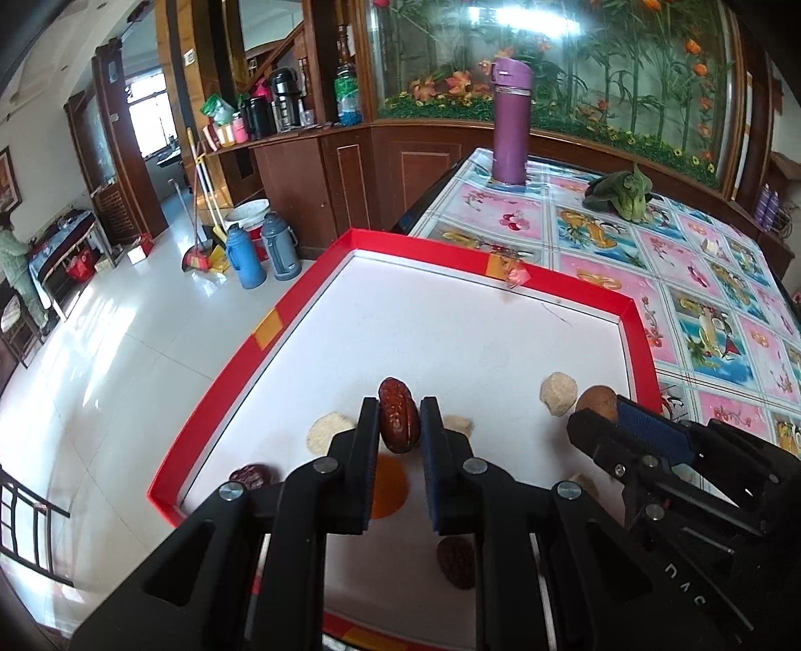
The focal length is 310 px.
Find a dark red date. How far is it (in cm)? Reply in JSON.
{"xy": [398, 422], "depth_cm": 11.3}
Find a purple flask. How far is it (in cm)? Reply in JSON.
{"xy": [510, 124], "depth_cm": 38.4}
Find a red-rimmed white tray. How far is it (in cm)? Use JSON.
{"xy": [321, 280], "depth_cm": 23.9}
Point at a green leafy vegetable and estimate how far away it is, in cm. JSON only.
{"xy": [624, 192], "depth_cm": 33.4}
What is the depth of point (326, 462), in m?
0.079
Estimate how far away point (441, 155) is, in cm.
118.8
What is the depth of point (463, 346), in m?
0.206
